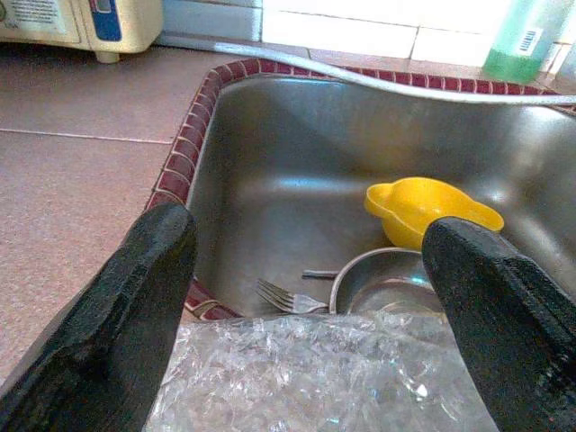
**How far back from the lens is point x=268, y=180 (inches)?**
Approximately 17.1 in

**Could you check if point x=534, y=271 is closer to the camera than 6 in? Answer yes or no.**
Yes

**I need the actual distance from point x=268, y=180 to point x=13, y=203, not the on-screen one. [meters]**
Approximately 0.286 m

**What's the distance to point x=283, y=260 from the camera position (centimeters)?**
Approximately 37.7 cm

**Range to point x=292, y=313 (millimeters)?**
Approximately 328 mm

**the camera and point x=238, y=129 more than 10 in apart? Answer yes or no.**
Yes

